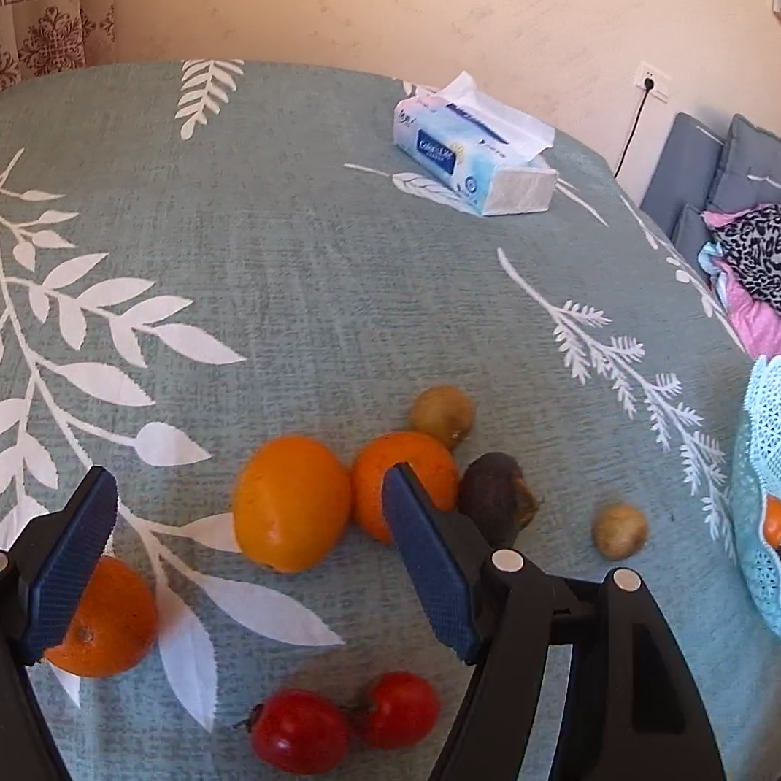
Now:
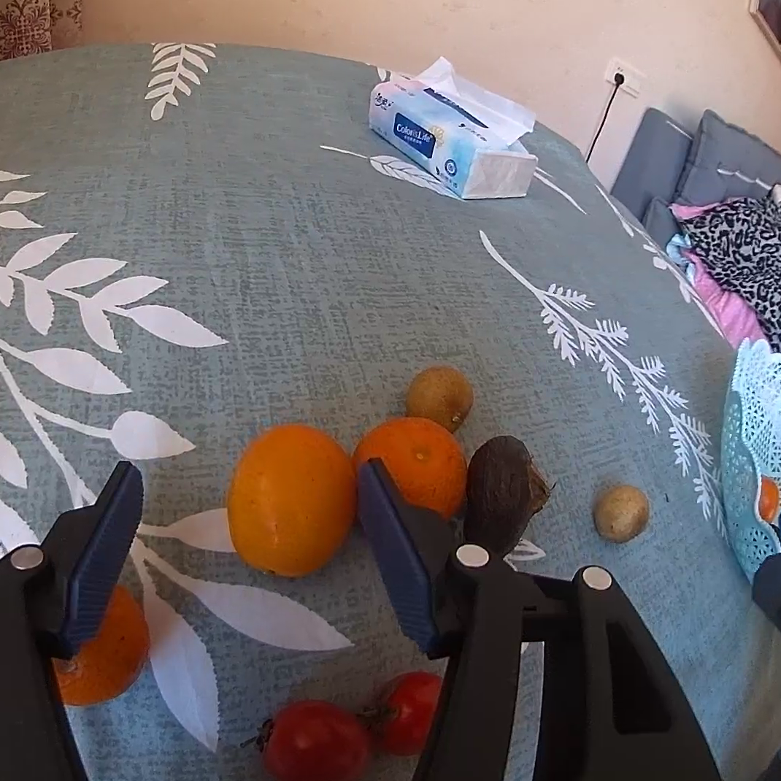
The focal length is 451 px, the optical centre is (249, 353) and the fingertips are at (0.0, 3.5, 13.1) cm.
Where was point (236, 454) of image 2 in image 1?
[245, 463]
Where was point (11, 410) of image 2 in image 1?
[45, 418]
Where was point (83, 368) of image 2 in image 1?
[111, 381]
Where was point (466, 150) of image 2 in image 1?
[484, 167]
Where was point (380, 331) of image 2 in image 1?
[391, 350]
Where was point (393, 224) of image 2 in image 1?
[410, 243]
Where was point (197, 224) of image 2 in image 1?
[221, 245]
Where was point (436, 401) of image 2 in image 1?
[436, 418]
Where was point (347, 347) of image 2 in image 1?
[357, 365]
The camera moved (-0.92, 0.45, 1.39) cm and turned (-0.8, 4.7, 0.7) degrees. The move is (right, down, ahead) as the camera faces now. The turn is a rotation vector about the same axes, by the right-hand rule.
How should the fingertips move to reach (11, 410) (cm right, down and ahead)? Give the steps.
Same point in image 1: (45, 418)
Lens distortion: too large to triangulate
Estimated depth ≈ 14.7 cm
Right of the camera ≈ -8.7 cm
Down from the camera ≈ 2.1 cm
Offset = (right, down, depth) − fingertips = (-8.7, 2.1, 14.7) − (0.0, 3.5, 13.1) = (-8.7, -1.4, 1.6) cm
Between the fingers? no
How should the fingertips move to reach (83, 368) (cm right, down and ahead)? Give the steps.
Same point in image 1: (111, 381)
Lens distortion: too large to triangulate
Estimated depth ≈ 16.3 cm
Right of the camera ≈ -6.3 cm
Down from the camera ≈ 0.5 cm
Offset = (right, down, depth) − fingertips = (-6.3, 0.5, 16.3) − (0.0, 3.5, 13.1) = (-6.3, -3.0, 3.2) cm
Between the fingers? no
